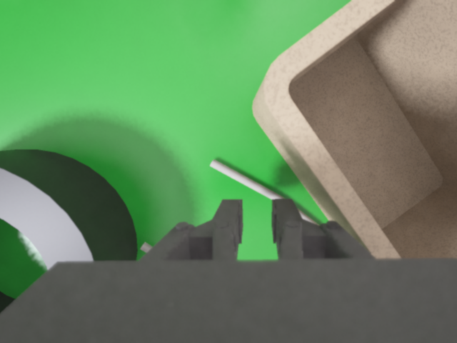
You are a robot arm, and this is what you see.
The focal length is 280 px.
Q1. Distance the end effector must still advance to draw level with the point at 444,135?
A1. 0.8 inches from the fingertips.

Q2. What vertical correction in the tool frame aligns the tool tip with the roll of tape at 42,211?
A2. Move 0.4 inches up.

Q3. the 3d offset from hand to the bin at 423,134 in hand frame
A3. It's 3.9 inches to the right, 1.3 inches up and 1.5 inches forward.

Q4. What's the end-effector-frame vertical offset between the gripper's line and the point at 58,18?
A4. Just 3.7 inches up.

